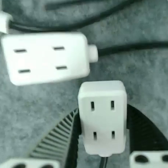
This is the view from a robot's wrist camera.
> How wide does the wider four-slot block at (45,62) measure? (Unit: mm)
31 mm
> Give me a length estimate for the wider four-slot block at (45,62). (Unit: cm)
5.6 cm
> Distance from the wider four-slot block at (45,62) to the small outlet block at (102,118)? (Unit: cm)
4.9 cm
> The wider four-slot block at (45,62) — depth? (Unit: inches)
4.0 in
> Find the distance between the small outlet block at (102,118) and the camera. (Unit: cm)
10.5 cm
